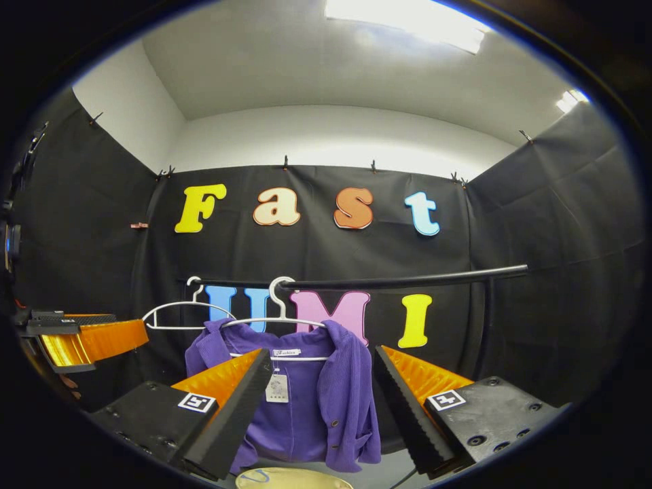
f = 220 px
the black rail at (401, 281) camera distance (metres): 0.299
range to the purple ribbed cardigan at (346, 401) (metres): 0.353
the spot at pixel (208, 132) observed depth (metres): 1.593
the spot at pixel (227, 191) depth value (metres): 1.039
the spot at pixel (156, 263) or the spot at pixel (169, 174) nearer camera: spot at pixel (156, 263)
